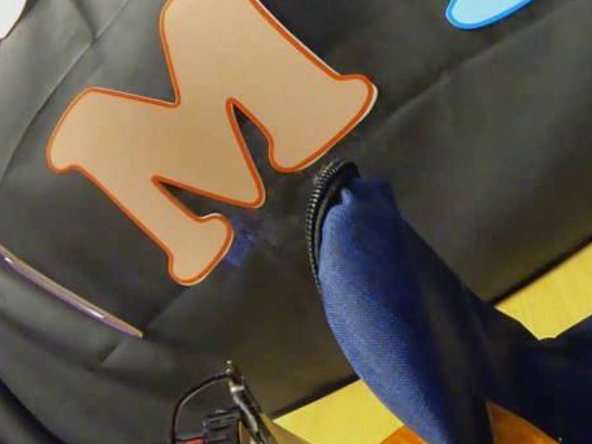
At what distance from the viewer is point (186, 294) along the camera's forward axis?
0.57m

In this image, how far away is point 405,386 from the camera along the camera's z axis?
0.299 feet

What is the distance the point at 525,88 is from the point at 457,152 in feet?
0.34

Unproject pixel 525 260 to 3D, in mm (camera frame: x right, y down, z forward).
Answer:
(259, 51, 416)

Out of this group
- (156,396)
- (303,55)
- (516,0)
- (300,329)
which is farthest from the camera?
(156,396)

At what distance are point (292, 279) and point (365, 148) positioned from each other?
0.20m

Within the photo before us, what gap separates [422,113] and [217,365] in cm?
52.5

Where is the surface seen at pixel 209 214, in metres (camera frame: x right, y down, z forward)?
(-0.108, -0.010, 0.501)

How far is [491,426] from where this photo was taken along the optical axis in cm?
9.9

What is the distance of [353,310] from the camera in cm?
9.9

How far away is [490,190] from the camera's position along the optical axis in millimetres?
394

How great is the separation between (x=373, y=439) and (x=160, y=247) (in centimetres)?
38.6

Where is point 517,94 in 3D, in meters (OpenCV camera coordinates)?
(0.206, -0.147, 0.345)

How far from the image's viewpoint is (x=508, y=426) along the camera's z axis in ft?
0.32

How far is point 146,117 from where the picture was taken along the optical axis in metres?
0.47

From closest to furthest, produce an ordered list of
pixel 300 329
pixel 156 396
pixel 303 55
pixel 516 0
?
pixel 516 0 < pixel 303 55 < pixel 300 329 < pixel 156 396

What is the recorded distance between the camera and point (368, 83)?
0.39 metres

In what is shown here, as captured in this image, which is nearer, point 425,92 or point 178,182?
point 425,92

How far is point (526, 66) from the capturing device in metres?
0.33

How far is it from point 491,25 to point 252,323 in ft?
1.67

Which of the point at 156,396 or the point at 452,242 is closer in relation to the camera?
the point at 452,242

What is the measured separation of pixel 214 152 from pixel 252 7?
7.32 inches

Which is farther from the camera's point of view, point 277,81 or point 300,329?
point 300,329
